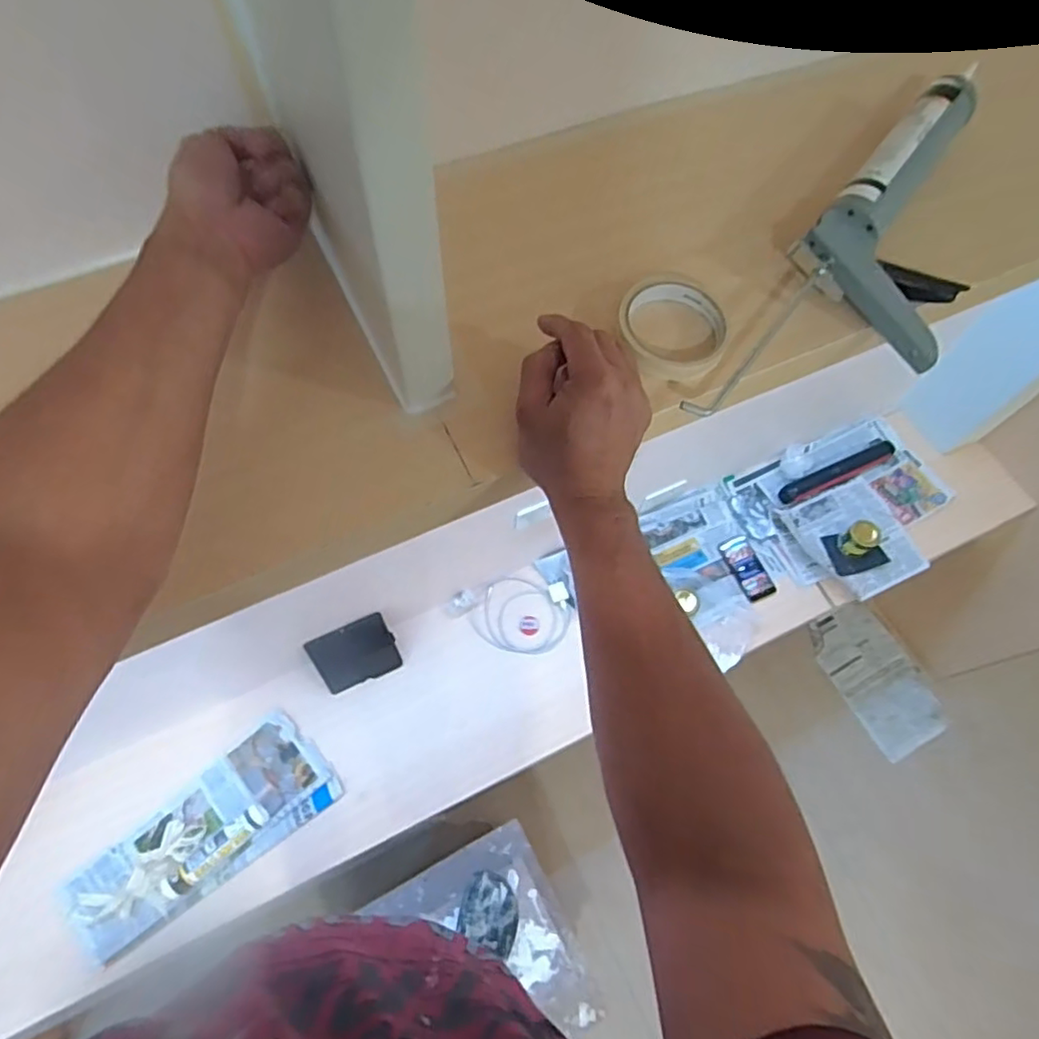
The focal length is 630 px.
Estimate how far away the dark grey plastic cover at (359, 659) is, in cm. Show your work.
Opposite edges: (317, 671), (394, 636)
Physical span ≈ 19.4 cm
Span in pixels = √((394 − 317)² + (671 − 636)²) = 85 px
Depth = focal length × physical span / span in pixels = 630 × 19.4 / 85 = 143.8 cm
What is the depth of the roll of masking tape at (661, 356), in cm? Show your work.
Opposite edges: (619, 328), (727, 328)
Physical span ≈ 8.8 cm
Span in pixels = 727 − 619 = 108 px
Depth = focal length × physical span / span in pixels = 630 × 8.8 / 108 = 51.3 cm
